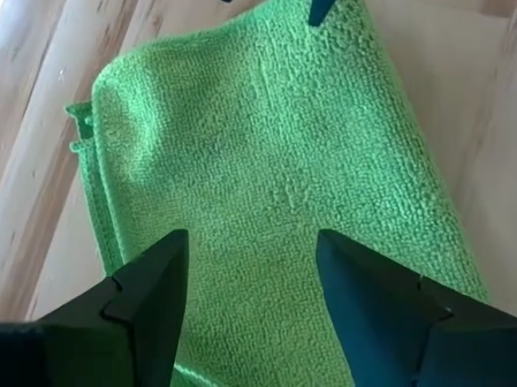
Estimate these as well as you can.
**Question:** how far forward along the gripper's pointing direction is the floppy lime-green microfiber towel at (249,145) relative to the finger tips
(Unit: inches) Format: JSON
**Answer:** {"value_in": 2.6}

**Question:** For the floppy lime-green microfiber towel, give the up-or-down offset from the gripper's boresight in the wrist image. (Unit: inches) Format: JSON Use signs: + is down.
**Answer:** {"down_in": -0.5}

